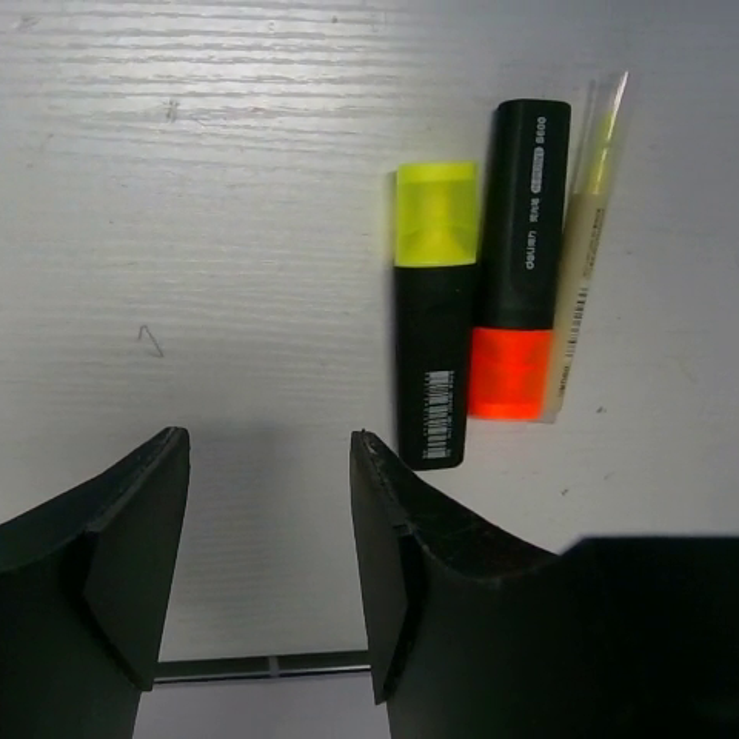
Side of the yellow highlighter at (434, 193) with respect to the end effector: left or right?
With the gripper as reference, the yellow highlighter at (434, 193) sits to the right.
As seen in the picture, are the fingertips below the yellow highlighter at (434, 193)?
Yes.
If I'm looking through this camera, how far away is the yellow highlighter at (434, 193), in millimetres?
From the lens, the yellow highlighter at (434, 193) is about 189 millimeters away.
